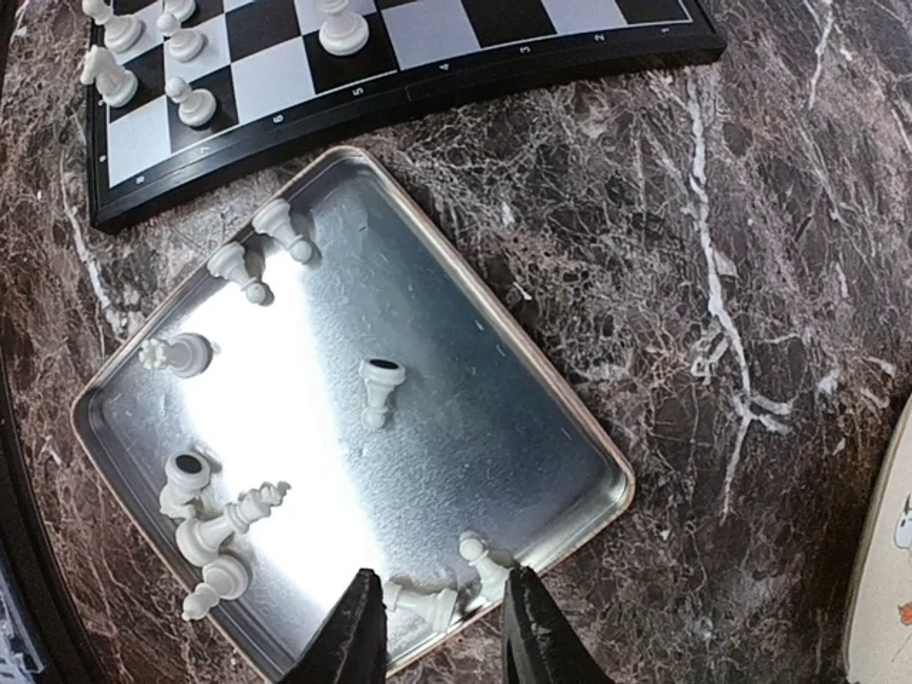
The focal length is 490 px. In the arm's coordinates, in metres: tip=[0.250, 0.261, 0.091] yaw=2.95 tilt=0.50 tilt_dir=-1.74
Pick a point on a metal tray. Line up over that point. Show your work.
Metal tray: at (492, 449)
Spot straight below the gripper: (448, 497)
Error right in the image ≈ 0.016 m
Error up in the image ≈ 0.017 m
Image right, in the arm's axes = (cos(yaw), sin(yaw)) = (cos(2.95), sin(2.95)) = (-0.982, 0.190)
Image up, in the arm's axes = (-sin(yaw), cos(yaw)) = (-0.190, -0.982)
Move = error right × image right + error up × image up = 0.016 × (-0.982, 0.190) + 0.017 × (-0.190, -0.982) = (-0.019, -0.014) m
Goal = tip + move = (0.250, 0.261) + (-0.019, -0.014) = (0.231, 0.247) m
Length of the move = √((-0.019)² + (-0.014)²) = 0.024 m
Lined up before the move (within 0.02 m)? 0.024 ≥ 0.02, so no
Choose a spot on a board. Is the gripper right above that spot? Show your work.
Board: at (289, 99)
Spot straight below the gripper: (448, 497)
Error right in the image ≈ -0.058 m
Error up in the image ≈ 0.148 m
Image right, in the arm's axes = (cos(yaw), sin(yaw)) = (cos(2.95), sin(2.95)) = (-0.982, 0.190)
Image up, in the arm's axes = (-sin(yaw), cos(yaw)) = (-0.190, -0.982)
Move = error right × image right + error up × image up = -0.058 × (-0.982, 0.190) + 0.148 × (-0.190, -0.982) = (0.029, -0.156) m
Goal = tip + move = (0.250, 0.261) + (0.029, -0.156) = (0.279, 0.105) m
Length of the move = √(0.029² + (-0.156)²) = 0.159 m
Lined up (within 0.02 m)? 0.159 ≥ 0.02, so no
